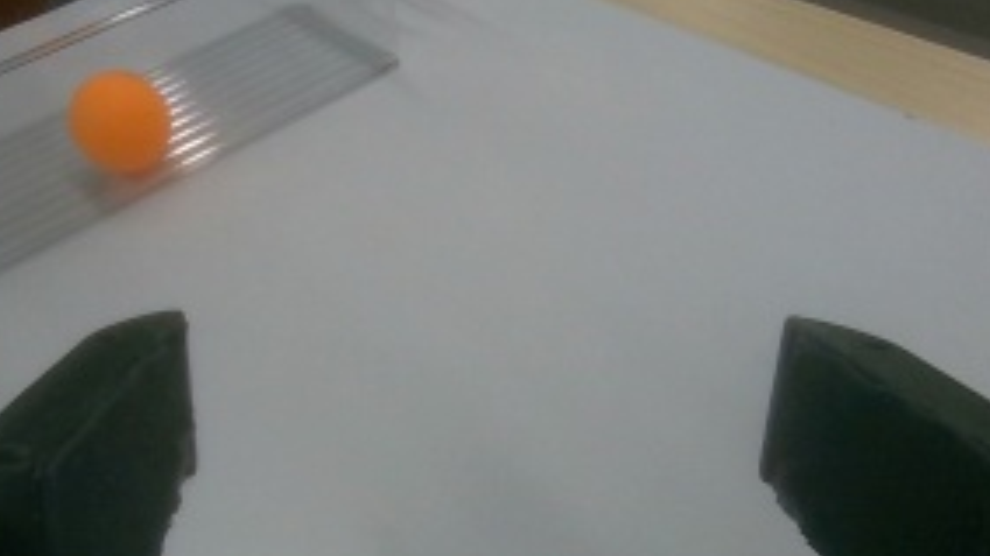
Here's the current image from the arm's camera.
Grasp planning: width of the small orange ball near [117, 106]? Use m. Close to 0.038 meters.
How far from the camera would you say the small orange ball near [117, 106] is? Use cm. 29.3 centimeters from the camera.
